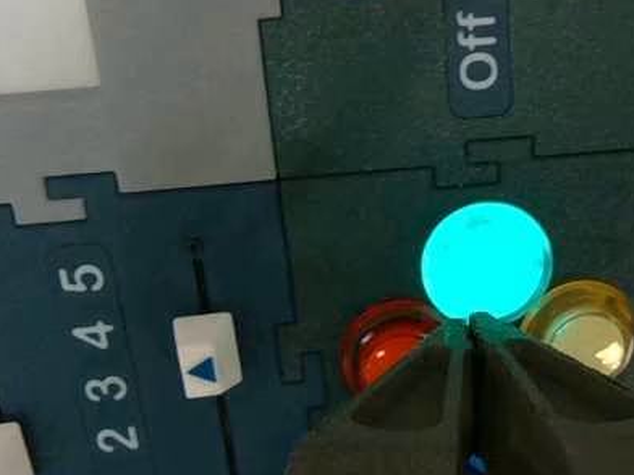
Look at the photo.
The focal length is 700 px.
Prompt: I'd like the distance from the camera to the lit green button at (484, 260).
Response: 0.173 m

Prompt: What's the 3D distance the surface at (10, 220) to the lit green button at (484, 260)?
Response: 0.114 m

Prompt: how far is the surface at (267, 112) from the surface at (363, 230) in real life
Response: 0.036 m

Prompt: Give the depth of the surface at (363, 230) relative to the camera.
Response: 0.174 m

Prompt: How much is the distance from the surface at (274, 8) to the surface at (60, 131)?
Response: 0.057 m

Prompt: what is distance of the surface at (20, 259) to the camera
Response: 0.180 m

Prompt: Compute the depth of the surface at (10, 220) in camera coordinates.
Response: 0.177 m

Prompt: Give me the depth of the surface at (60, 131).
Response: 0.170 m

